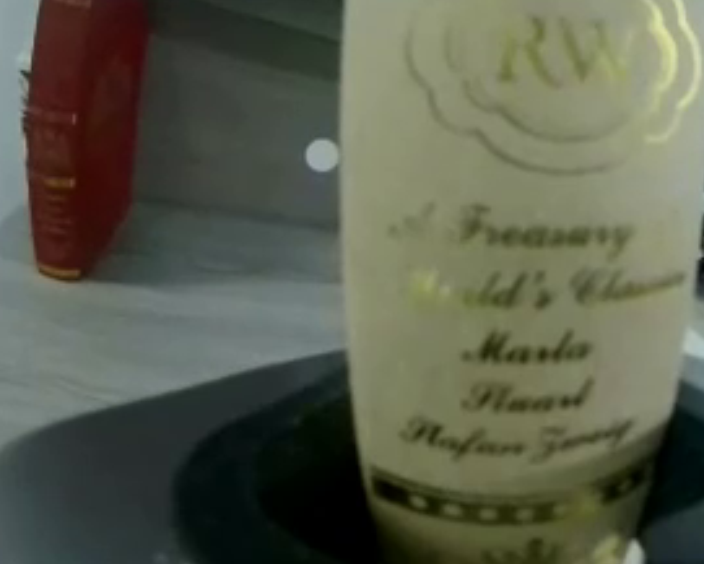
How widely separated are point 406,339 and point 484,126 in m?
0.03

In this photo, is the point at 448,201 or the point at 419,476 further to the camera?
the point at 419,476

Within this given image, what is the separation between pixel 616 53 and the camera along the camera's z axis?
0.04 metres

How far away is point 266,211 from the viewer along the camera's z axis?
57.3cm

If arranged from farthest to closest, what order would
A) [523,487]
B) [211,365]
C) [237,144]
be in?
[237,144] → [211,365] → [523,487]

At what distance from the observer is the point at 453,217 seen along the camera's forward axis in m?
0.05

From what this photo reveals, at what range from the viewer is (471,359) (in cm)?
5.4

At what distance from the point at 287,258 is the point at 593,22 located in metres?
0.49

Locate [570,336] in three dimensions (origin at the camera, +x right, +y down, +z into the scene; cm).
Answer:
(2.8, 0.9, 4.9)

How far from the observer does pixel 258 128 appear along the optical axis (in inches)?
19.80

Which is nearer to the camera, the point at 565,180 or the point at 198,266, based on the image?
the point at 565,180

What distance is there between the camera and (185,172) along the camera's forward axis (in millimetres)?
523

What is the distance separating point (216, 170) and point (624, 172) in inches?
21.56

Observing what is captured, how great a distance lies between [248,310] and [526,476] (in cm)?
38.2

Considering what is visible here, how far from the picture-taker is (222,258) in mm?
479

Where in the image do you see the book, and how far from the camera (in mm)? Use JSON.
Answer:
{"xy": [528, 141], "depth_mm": 41}

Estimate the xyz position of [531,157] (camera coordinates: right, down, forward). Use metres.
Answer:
(0.021, -0.014, 0.041)

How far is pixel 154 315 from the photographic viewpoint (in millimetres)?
382
